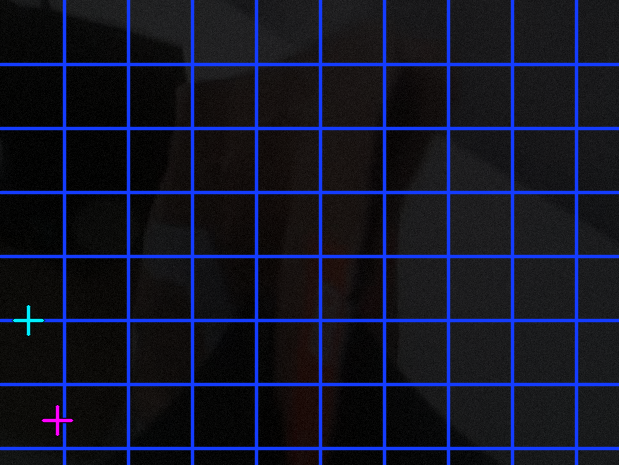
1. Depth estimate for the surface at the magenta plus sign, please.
Roughly 0.394 meters from the viewpoint.
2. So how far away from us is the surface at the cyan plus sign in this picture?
Roughly 0.289 meters.
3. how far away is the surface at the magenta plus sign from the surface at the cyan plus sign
That's roughly 0.130 meters.
